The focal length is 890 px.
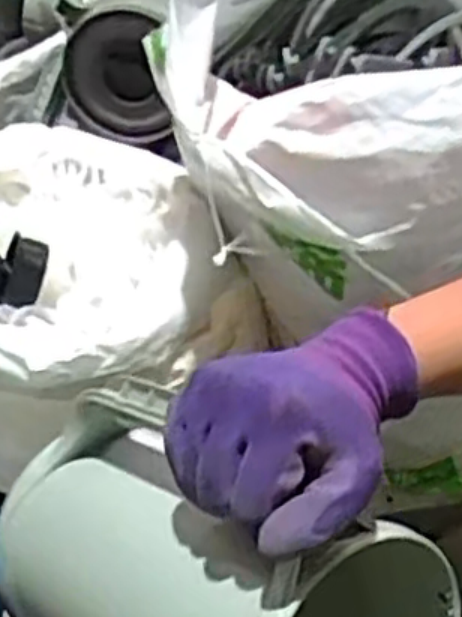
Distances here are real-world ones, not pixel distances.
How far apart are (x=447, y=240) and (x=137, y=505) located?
0.35m

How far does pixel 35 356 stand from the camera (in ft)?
2.52

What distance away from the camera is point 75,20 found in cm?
113.5

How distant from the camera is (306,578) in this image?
40.8cm

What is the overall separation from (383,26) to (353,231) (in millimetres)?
289

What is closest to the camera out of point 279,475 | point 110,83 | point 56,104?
point 279,475

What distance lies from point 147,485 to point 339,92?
0.31 metres

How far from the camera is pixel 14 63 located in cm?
123.1

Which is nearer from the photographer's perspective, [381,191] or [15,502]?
[15,502]

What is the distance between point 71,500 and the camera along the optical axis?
0.56 m

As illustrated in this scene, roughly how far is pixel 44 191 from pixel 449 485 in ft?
1.90

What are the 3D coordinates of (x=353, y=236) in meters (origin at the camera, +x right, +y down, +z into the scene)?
(0.094, -0.055, 0.689)

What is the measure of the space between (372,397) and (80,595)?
0.23m

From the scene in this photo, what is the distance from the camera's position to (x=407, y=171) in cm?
66.5

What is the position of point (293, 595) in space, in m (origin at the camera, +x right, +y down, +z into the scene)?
(0.028, 0.132, 0.402)

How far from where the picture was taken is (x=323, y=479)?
15.64 inches

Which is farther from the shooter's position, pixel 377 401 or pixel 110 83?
pixel 110 83

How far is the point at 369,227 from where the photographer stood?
0.69 m

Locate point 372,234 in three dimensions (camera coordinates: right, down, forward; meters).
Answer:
(0.110, -0.056, 0.688)

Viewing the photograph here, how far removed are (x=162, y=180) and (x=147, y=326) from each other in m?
0.25

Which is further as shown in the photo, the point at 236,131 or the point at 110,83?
the point at 110,83

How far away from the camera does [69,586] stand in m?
0.53

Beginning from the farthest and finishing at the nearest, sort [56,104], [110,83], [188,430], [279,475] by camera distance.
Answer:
[56,104] > [110,83] > [188,430] > [279,475]
